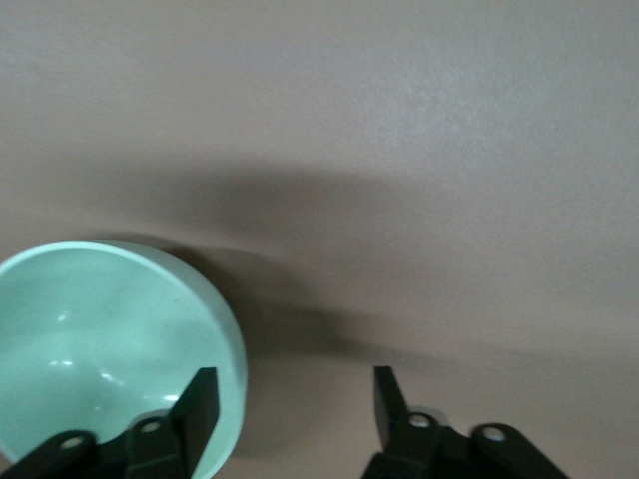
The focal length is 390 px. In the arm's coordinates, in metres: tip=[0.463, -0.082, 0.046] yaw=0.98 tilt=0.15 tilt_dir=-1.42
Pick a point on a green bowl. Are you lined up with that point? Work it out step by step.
Green bowl: at (90, 339)
Going straight down, the gripper lands at: (311, 327)
Offset right in the image: about -0.131 m
Offset up in the image: about -0.010 m
Image right, in the arm's axes = (cos(yaw), sin(yaw)) = (cos(0.98), sin(0.98)) = (0.557, 0.830)
Image up, in the arm's axes = (-sin(yaw), cos(yaw)) = (-0.830, 0.557)
Move = offset right * image right + offset up * image up = -0.131 * (0.557, 0.830) + (-0.010) * (-0.830, 0.557) = (-0.065, -0.114) m
New position = tip + move = (0.463, -0.082) + (-0.065, -0.114) = (0.398, -0.196) m
Distance to move = sqrt((-0.065)^2 + (-0.114)^2) = 0.131 m
Lined up (within 0.02 m)? 0.131 >= 0.02, so no
